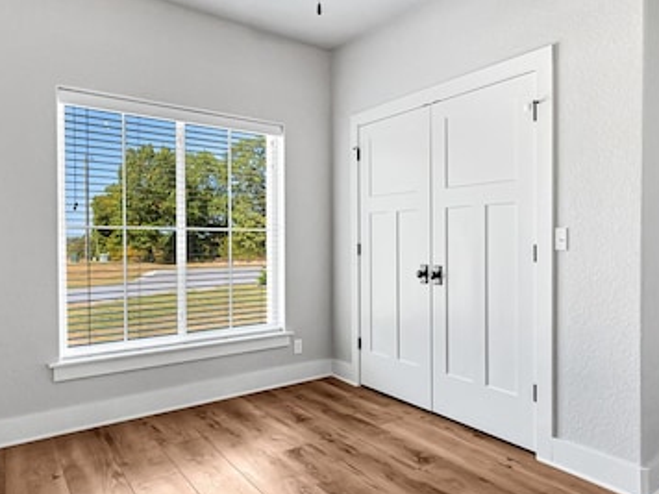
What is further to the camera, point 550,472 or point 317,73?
point 317,73

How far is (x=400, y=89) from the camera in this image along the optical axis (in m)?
3.50

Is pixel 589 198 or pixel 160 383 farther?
pixel 160 383

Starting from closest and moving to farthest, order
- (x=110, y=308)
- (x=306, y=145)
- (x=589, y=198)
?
(x=589, y=198) → (x=110, y=308) → (x=306, y=145)

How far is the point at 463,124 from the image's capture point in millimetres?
3004

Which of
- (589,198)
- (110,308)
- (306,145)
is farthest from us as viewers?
(306,145)

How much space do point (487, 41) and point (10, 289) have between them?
10.3ft

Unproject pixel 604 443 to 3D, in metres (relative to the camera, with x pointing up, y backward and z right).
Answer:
(-0.95, -2.26, 1.33)

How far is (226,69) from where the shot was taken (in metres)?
3.67

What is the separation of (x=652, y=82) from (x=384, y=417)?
246cm

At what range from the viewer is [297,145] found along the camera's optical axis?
4.04 meters

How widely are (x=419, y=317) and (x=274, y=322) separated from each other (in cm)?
124

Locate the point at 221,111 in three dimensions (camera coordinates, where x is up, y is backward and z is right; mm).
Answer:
(996, -3652, -783)

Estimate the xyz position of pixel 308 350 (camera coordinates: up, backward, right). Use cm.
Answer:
(-87, -412, -16)

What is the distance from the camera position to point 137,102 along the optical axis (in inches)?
132

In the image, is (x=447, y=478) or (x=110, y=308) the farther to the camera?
(x=110, y=308)

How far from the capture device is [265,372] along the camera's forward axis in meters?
3.87

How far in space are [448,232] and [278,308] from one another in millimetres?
1604

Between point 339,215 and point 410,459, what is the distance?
2.14 metres

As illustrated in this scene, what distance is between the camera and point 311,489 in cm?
232

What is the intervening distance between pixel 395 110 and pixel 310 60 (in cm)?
102

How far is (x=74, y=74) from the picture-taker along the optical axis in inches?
123

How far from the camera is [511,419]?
2.72m
